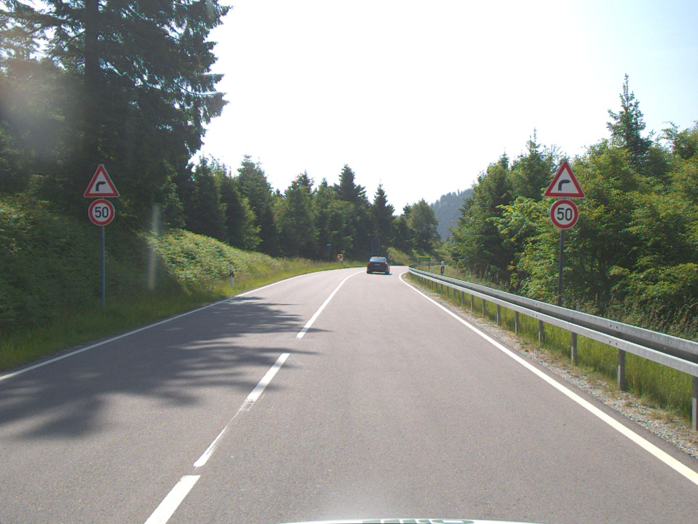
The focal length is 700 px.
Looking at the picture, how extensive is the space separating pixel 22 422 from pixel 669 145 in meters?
29.8

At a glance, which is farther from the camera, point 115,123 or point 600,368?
point 115,123

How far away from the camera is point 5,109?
64.2ft

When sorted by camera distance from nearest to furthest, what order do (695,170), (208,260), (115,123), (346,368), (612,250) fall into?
(346,368) → (695,170) → (612,250) → (115,123) → (208,260)

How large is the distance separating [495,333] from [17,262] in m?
11.6

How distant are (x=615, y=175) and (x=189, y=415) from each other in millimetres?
21682

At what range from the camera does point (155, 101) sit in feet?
96.6

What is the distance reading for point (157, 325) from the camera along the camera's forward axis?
15888mm

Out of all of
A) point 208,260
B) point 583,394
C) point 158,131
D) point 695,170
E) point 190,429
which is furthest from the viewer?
point 208,260

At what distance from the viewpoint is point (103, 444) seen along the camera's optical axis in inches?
229

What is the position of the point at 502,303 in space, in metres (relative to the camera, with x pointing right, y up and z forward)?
(3.67, -0.94, 16.70)

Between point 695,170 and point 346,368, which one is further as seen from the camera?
point 695,170

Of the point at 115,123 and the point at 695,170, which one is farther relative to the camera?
the point at 115,123

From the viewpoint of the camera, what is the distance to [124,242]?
27624 mm

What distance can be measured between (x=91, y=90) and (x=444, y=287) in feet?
51.5

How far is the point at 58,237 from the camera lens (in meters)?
22.3

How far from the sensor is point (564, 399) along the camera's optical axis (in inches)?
293

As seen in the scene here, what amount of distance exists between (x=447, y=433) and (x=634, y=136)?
28382mm

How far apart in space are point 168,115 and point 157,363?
2078 cm

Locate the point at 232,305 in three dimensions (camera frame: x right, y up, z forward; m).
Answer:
(-3.42, -1.24, 20.92)

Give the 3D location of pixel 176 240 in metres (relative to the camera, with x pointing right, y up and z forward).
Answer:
(-8.10, 0.94, 33.46)

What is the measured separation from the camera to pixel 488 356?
10593 mm

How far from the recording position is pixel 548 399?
745 cm
